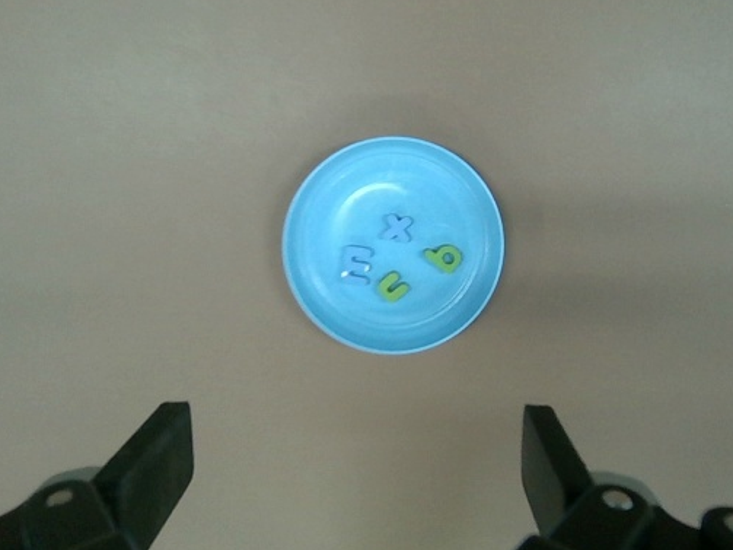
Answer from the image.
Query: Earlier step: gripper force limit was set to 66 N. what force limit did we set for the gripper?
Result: 66 N
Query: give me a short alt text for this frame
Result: Letter pieces on a round plate
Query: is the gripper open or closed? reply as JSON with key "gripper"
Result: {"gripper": "open"}
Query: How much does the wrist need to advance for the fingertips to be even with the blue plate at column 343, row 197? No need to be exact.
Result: 15 inches.
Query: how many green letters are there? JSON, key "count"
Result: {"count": 2}
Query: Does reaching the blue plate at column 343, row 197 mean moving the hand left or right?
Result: Left.
